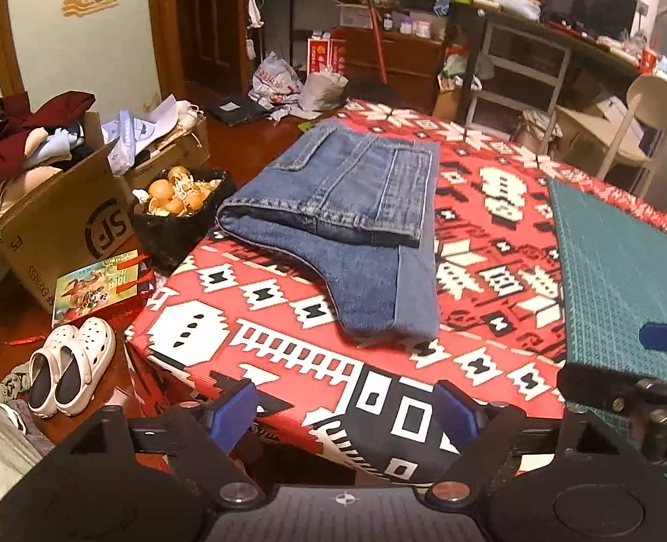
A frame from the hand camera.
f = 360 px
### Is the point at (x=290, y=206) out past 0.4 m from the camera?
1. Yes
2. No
2.

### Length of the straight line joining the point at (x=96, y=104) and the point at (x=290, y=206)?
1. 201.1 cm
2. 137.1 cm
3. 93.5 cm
2.

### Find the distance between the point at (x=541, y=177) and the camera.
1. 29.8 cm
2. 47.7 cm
2.

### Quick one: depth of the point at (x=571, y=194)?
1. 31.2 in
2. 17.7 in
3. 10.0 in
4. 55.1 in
2.

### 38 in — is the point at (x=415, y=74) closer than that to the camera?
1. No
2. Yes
1.

